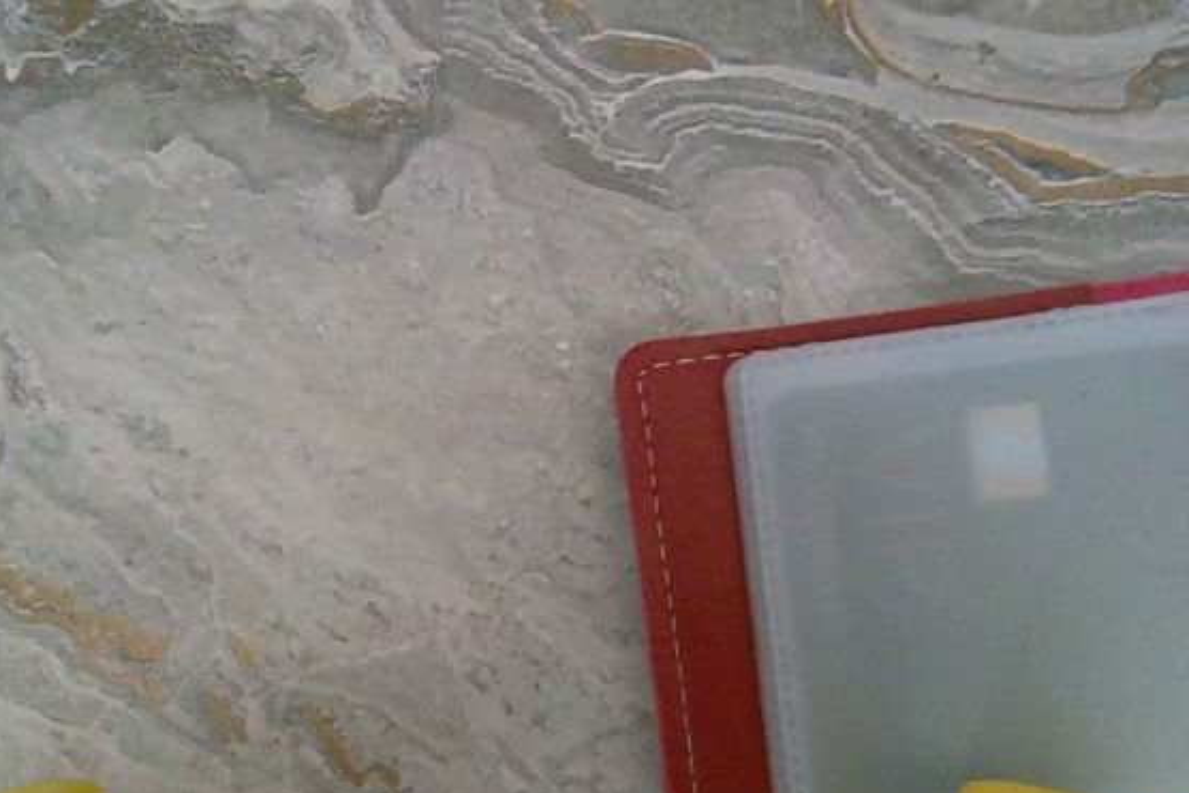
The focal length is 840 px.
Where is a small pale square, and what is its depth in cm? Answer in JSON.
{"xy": [1008, 449], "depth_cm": 10.4}
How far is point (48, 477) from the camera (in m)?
0.118
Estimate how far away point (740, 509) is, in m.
0.102
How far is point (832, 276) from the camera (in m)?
0.108
